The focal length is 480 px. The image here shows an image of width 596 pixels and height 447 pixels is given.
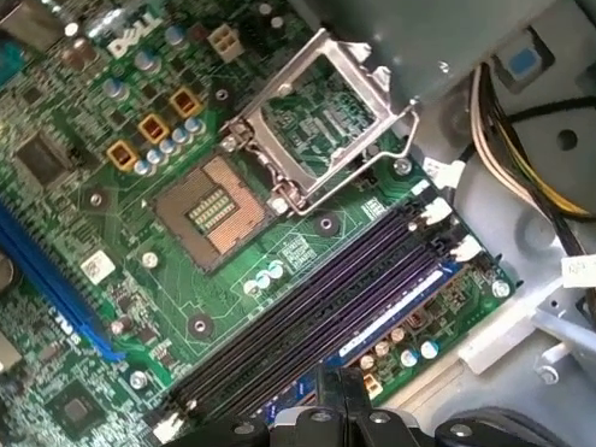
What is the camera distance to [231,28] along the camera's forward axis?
21.3 centimetres

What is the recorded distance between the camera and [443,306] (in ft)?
0.709

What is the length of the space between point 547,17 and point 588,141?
0.061 m

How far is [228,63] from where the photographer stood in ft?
0.703

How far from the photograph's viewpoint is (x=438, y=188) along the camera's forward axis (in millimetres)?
209

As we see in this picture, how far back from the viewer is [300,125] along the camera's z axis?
215 mm

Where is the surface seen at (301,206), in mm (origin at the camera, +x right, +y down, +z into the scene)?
(2, -7, 215)

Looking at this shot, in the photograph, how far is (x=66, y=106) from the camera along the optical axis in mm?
218

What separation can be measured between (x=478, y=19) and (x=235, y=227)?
13.4 centimetres

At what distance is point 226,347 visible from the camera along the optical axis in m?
0.212

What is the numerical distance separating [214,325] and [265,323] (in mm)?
25

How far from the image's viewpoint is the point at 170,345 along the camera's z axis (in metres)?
0.220

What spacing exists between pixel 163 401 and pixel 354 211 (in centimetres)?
12.0

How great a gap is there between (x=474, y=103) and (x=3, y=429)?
260 mm

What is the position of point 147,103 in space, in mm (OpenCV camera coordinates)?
(-68, -54, 216)

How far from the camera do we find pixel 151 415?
7.94 inches

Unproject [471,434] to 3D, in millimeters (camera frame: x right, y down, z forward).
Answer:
(38, 47, 103)

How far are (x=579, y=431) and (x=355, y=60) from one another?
8.18 inches
